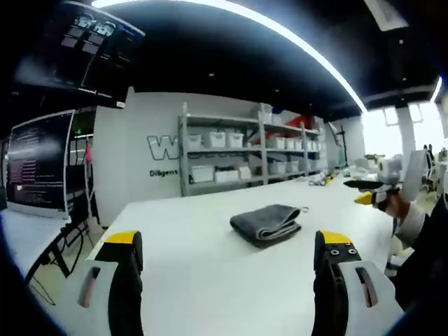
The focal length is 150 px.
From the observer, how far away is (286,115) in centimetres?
413.5

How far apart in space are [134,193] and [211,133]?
179.4cm

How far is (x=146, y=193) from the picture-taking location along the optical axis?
2.470 meters

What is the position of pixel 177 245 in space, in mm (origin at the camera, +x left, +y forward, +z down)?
(145, 379, 229)

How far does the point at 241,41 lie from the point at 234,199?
2.197 metres

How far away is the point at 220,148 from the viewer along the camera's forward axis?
2434 millimetres

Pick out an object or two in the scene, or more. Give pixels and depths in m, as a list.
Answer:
- grey folded towel (267,223): 0.393 m
- white worktop (189,280): 0.229 m

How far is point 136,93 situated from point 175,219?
288.3cm

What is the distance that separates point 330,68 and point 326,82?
951 millimetres

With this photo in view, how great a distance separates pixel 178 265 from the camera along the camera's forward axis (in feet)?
0.926

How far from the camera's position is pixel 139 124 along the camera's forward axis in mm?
2393

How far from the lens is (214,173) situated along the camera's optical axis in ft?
9.656

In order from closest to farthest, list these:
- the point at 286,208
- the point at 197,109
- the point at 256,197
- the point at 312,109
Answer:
the point at 286,208
the point at 256,197
the point at 197,109
the point at 312,109

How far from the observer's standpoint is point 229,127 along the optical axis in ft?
10.503

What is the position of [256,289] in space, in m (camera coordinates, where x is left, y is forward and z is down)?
(-0.054, 0.196, 0.219)

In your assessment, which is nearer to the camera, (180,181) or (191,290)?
(191,290)

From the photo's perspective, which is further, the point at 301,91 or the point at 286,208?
the point at 301,91

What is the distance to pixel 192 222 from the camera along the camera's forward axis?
57.1 cm
